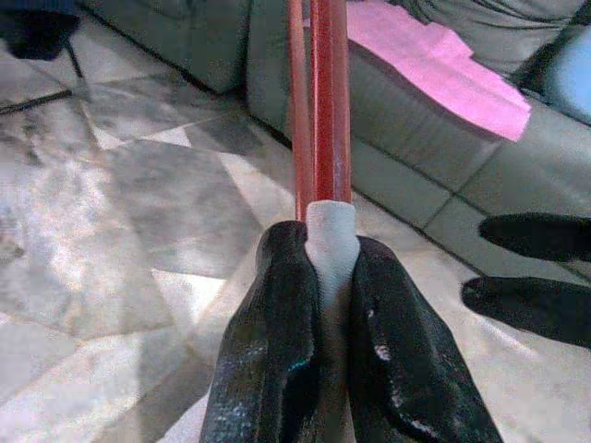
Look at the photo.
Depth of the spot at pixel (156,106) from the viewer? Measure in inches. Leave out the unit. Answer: 47.1
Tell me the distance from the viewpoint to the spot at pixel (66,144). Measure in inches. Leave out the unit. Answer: 38.7
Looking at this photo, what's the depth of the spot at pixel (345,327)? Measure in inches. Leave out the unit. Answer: 2.9
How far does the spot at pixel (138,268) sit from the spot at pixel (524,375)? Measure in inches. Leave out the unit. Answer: 38.7
